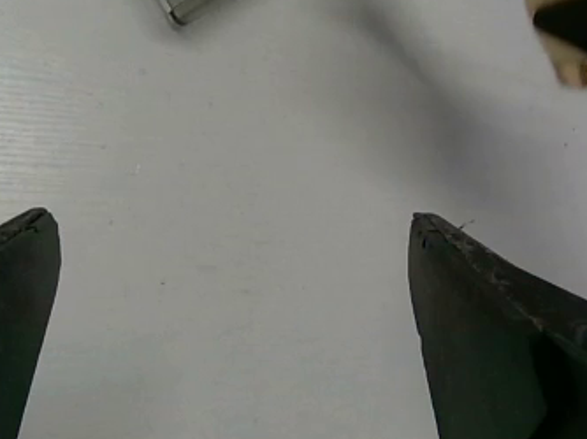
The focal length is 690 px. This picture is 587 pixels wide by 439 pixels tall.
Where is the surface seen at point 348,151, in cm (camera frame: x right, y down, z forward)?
(3.3, -4.1, 41.1)

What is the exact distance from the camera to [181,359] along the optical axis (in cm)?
32.9

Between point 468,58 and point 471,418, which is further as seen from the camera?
point 468,58

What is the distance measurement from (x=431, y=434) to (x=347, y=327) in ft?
0.308

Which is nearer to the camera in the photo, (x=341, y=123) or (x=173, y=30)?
(x=173, y=30)

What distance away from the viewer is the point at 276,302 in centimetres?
36.8

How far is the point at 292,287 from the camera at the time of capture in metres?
0.375

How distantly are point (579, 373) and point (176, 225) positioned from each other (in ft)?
0.900

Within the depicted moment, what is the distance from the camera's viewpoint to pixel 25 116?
0.948 feet

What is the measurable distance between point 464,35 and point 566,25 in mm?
142

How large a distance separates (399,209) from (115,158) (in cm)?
19.2

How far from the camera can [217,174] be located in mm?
350

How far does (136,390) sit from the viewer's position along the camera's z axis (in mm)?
313

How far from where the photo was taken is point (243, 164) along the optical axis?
362 mm

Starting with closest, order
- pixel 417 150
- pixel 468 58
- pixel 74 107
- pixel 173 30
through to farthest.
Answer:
pixel 74 107
pixel 173 30
pixel 417 150
pixel 468 58

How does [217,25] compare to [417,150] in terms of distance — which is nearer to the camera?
[217,25]

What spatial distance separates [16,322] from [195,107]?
0.767ft

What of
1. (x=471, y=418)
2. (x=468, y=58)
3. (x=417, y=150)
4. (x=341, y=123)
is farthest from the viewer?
(x=468, y=58)

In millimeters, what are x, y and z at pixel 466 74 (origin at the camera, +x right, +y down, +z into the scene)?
(124, -105, 494)

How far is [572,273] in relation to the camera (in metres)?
0.556

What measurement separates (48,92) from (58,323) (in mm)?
101

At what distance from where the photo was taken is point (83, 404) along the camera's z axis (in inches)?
11.68

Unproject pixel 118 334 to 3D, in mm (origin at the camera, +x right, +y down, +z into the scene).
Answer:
(-78, 51, 309)
